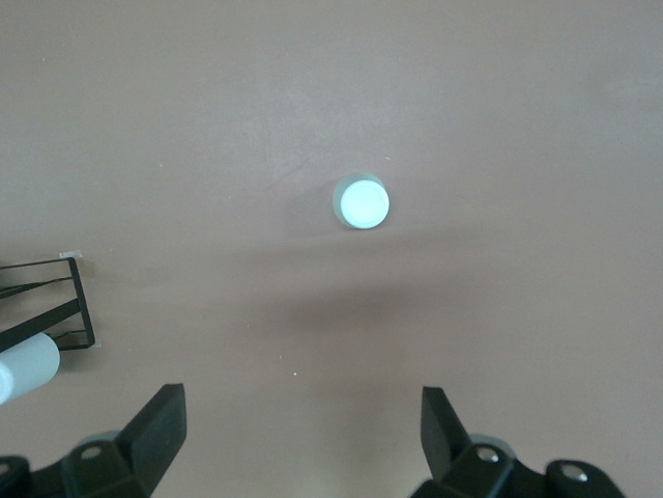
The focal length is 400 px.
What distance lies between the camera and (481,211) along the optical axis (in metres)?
0.554

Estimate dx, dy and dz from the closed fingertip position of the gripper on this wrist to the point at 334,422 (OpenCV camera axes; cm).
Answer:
(1.1, 20.2, 44.3)

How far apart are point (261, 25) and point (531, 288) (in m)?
0.513

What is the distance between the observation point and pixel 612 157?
0.543m

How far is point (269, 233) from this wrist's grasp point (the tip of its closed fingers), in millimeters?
407

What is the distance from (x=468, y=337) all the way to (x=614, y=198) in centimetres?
28.0

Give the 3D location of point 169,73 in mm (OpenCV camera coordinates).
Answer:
(-213, -229, 514)

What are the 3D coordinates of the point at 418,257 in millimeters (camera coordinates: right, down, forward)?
(118, 10, 564)

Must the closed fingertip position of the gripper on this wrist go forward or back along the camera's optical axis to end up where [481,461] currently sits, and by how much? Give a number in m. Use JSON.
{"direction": "back", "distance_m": 0.062}

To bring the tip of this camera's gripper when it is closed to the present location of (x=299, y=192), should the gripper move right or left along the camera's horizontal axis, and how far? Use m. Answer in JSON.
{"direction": "left", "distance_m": 0.036}

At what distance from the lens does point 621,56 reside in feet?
1.705

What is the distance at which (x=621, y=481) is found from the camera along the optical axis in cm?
63.4

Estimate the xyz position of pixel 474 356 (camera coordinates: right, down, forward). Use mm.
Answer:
(209, 157, 592)

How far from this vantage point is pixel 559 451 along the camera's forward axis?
0.623 metres

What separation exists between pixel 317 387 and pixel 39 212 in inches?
18.09

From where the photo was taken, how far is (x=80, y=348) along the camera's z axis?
0.572m

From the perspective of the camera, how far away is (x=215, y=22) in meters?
0.504

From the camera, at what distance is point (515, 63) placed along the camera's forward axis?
519mm

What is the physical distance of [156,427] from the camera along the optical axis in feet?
0.409

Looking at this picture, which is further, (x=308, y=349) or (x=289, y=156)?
(x=308, y=349)

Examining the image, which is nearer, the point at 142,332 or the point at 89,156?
the point at 89,156

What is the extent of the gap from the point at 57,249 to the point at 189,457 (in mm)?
363

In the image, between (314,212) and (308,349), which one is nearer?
(314,212)

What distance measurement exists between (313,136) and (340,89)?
6.9 cm

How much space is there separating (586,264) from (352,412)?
0.404m
